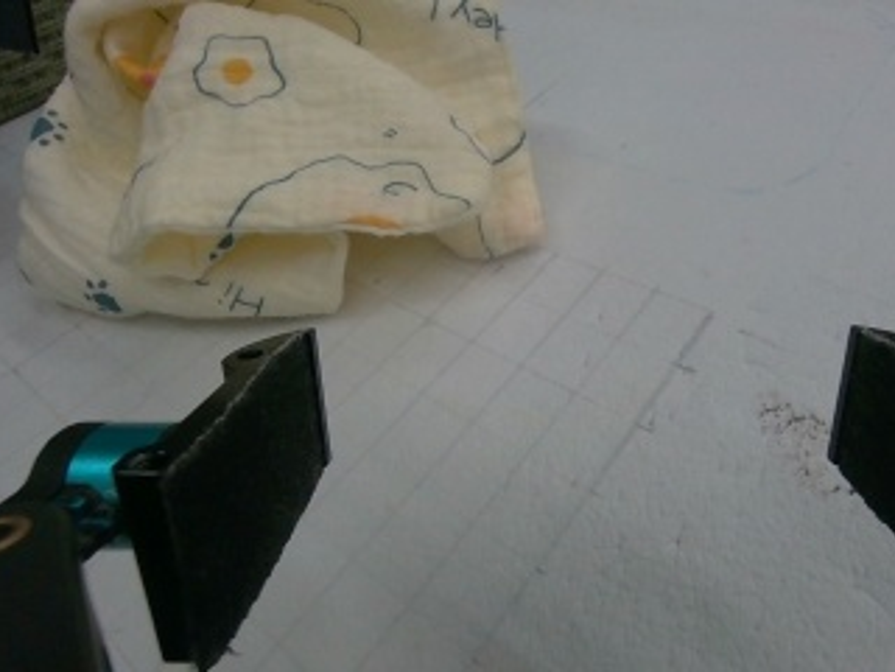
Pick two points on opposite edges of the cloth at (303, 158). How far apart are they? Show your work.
Actual span ≈ 18.2 cm
Edge pixels: (26, 158), (530, 158)
Span in the image = 530 − 26 = 504 px
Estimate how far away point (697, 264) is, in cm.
20.4
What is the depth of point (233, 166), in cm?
18.3
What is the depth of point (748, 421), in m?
0.161
